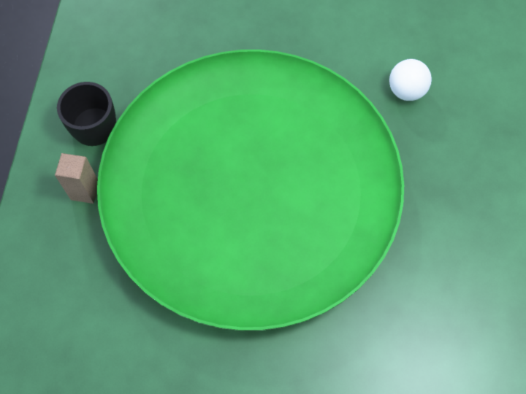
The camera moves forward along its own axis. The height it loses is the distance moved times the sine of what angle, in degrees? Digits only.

67

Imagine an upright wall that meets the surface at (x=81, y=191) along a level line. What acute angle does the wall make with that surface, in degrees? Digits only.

0

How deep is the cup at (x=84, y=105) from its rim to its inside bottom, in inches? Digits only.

1.5

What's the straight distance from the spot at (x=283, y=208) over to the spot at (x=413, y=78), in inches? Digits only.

6.8

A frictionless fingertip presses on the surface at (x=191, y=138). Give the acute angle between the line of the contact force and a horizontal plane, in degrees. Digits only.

90

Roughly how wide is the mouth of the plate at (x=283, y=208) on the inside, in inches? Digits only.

10.7

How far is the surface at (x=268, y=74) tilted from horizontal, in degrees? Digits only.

24

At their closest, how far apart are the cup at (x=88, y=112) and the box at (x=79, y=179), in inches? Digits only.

1.3

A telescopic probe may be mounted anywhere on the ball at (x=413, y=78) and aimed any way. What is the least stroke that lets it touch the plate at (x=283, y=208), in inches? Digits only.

1.2

